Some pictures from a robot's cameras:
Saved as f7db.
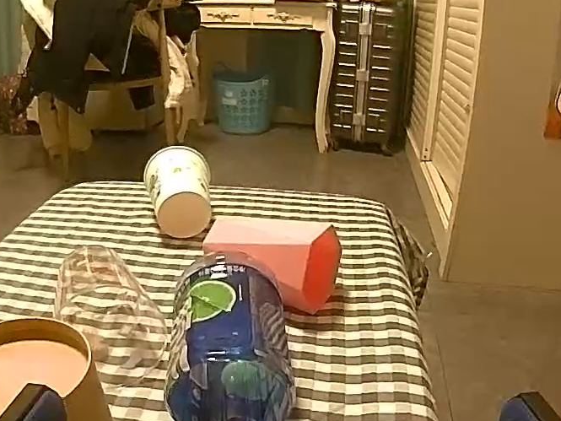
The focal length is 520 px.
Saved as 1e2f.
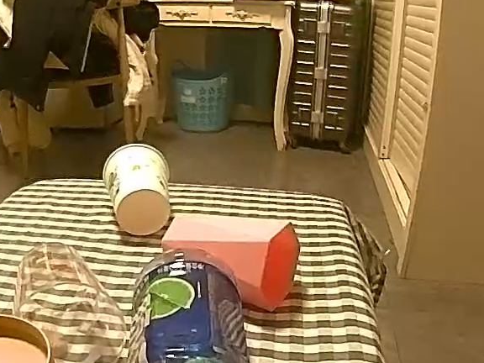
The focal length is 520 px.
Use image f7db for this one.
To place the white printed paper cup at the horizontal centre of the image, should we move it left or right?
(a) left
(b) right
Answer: b
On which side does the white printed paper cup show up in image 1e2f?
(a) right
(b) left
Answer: b
